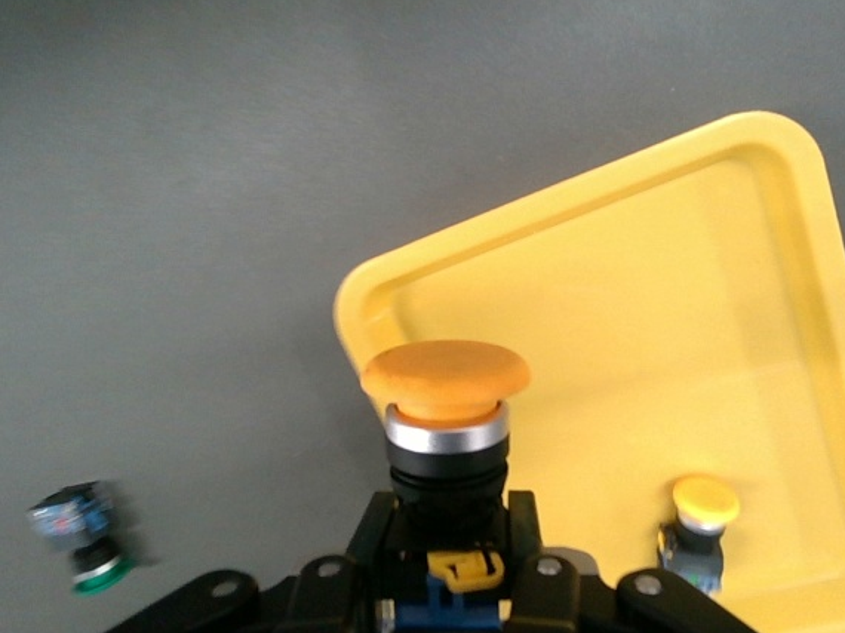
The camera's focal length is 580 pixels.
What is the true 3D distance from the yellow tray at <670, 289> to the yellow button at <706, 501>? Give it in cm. around 13.3 centimeters
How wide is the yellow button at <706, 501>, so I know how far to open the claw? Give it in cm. around 3.8 centimeters
